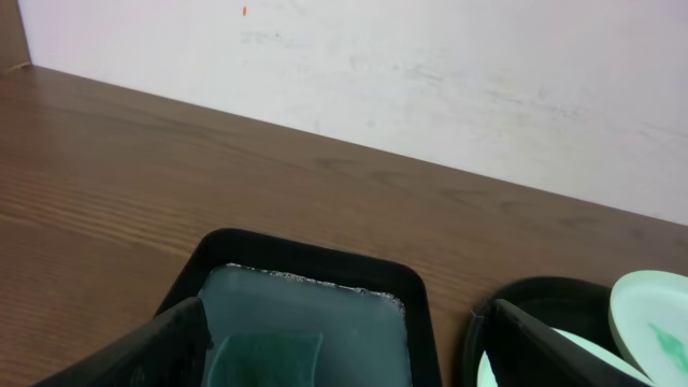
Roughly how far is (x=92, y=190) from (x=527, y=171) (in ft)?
2.128

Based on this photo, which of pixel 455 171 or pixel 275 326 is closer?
pixel 275 326

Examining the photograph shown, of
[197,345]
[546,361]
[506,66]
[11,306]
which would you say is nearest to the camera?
[546,361]

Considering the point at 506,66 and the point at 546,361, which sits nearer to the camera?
the point at 546,361

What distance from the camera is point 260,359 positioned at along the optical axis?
0.729 feet

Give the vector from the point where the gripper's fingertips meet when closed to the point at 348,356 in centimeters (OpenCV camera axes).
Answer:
(0.2, 8.9, 16.9)

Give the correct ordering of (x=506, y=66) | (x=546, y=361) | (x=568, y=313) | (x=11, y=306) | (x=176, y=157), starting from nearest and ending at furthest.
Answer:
(x=546, y=361) → (x=11, y=306) → (x=568, y=313) → (x=176, y=157) → (x=506, y=66)

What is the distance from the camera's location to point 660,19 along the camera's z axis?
49.7 cm

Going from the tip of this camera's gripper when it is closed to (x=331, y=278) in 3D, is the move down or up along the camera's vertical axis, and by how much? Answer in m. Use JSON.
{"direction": "down", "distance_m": 0.043}

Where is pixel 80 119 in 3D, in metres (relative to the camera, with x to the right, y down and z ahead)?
(-0.370, -0.103, 0.479)

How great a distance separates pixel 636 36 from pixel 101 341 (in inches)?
28.89

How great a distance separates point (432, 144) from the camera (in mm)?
617

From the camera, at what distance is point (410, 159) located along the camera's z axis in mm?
620

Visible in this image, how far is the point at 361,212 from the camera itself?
1.456 ft

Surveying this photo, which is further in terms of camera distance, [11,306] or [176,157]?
[176,157]

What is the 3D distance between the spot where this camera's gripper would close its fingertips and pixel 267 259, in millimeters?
228

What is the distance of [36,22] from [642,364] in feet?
3.020

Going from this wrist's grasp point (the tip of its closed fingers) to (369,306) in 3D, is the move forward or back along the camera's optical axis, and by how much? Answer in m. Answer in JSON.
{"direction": "forward", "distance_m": 0.213}

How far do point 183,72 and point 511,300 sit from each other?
593mm

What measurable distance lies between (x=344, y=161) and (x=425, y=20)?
244 millimetres

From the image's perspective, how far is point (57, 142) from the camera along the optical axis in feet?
1.380

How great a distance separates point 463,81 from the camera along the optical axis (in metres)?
0.559

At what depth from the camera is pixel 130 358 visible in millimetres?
64

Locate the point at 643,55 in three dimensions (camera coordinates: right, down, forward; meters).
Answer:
(0.446, -0.209, 0.521)

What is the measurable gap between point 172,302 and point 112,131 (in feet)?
1.116

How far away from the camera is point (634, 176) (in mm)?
615

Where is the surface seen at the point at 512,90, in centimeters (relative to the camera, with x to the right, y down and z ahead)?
(26.6, -16.7, 56.1)
